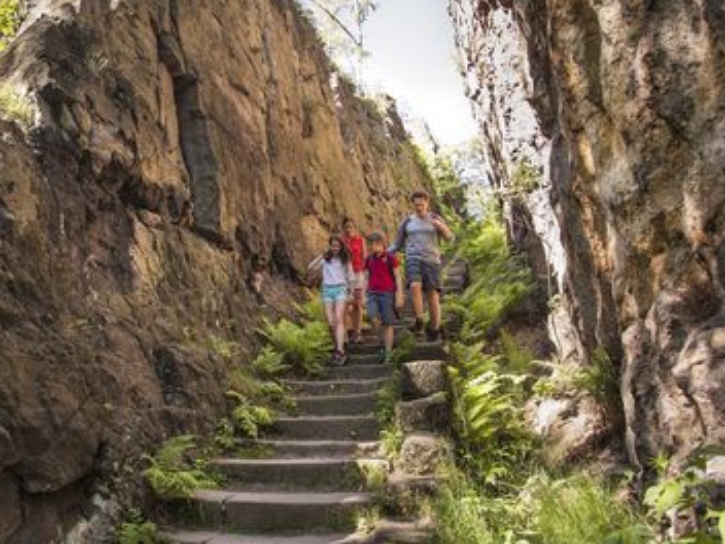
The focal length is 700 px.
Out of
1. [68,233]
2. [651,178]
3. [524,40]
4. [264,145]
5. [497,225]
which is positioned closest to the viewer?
[651,178]

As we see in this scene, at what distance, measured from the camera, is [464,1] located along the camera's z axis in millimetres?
11476

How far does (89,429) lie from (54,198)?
2507 millimetres

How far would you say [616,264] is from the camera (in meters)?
6.08

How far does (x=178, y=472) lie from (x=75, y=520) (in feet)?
3.57

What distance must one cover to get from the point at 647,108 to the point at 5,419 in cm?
531

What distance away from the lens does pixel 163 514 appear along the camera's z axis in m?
6.44

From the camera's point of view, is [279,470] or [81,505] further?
[279,470]

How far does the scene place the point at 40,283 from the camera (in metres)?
6.20

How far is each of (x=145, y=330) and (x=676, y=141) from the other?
5584 mm

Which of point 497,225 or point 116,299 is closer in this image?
point 116,299

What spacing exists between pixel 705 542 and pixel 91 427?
4820 mm

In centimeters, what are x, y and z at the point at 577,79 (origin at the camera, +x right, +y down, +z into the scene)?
(186, -170, 632)

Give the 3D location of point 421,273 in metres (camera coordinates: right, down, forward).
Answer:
(0.79, 0.00, 10.09)

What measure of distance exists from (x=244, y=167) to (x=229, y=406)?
5066 mm

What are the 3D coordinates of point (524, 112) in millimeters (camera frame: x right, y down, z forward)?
(2173, -2197, 9787)

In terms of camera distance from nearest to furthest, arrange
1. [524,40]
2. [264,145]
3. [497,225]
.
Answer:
1. [524,40]
2. [264,145]
3. [497,225]

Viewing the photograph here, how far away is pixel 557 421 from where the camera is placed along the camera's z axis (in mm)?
7286

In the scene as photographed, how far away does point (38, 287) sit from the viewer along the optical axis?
20.1ft

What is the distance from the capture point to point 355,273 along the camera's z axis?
11.1 m

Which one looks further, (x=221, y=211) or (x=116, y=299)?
(x=221, y=211)

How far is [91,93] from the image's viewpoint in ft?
26.7

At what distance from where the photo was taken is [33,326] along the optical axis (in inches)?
232
